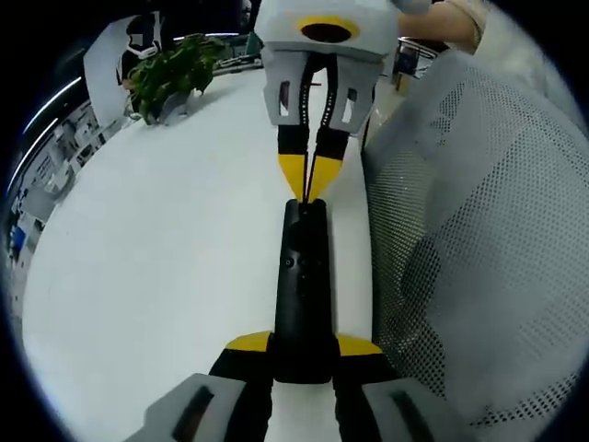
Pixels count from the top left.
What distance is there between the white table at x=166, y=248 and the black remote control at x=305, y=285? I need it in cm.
14.8 cm
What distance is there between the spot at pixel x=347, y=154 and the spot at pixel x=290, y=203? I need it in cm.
13.6 cm
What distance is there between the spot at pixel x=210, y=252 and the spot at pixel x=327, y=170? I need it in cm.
12.1 cm
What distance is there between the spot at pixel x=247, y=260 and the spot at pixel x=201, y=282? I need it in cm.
4.5 cm
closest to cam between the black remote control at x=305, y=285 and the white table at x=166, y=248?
the black remote control
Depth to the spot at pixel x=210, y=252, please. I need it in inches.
6.3 in
